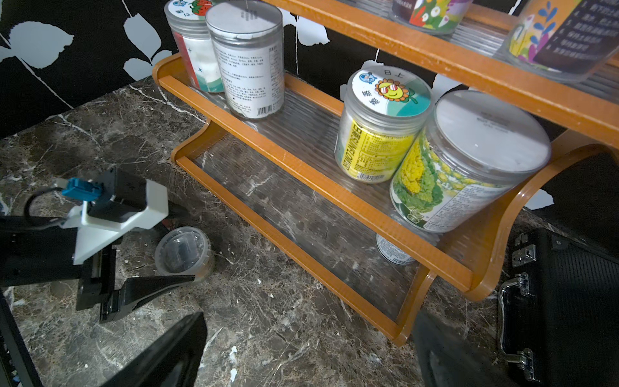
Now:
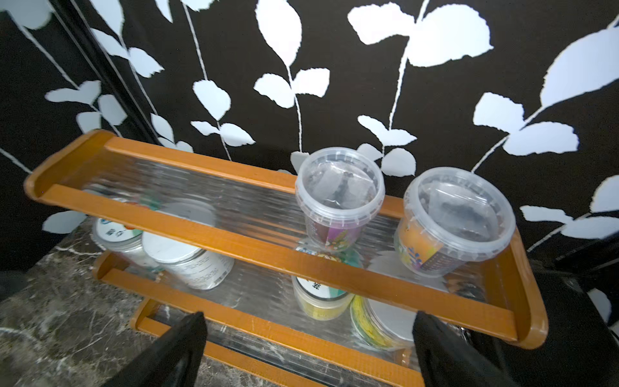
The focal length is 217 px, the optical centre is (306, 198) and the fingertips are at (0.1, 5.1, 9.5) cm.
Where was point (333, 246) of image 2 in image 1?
[424, 13]
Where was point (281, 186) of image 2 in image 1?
out of view
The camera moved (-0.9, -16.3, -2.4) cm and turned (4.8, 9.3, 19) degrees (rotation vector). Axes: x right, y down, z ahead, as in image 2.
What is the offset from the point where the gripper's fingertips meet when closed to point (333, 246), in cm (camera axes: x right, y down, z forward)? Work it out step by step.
Match in image 1: (424, 13)
Lens distortion: small
With the camera's turn undone = (424, 13) rotated by (-4.8, -9.3, -19) degrees = (322, 31)
Disparity in y = 31 − 246 = -215 px
Pixels from centre = 31 − 198 = -167 px
Depth = (focal length × move down − pixels from centre × move ahead) ÷ disparity = (217 × (-16.3) − (-167) × (-2.4)) ÷ (-215) = (-3537.1 − 400.8) ÷ (-215) = -3937.9 ÷ (-215) = 18.3 cm
Right of the camera ≈ 2.2 cm
Down from the camera ≈ 3.7 cm
From the fingertips = (right, down, depth) − fingertips = (2.2, 3.7, 18.3) − (0.1, 5.1, 9.5) = (2.1, -1.4, 8.8) cm
Between the fingers? no
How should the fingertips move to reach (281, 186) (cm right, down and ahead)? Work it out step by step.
Match in image 1: out of view, so can't triangulate
Depth ≈ 24.6 cm
Right of the camera ≈ -2.8 cm
Down from the camera ≈ -1.2 cm
From the fingertips = (right, down, depth) − fingertips = (-2.8, -1.2, 24.6) − (0.1, 5.1, 9.5) = (-2.9, -6.3, 15.1) cm
Between the fingers? no
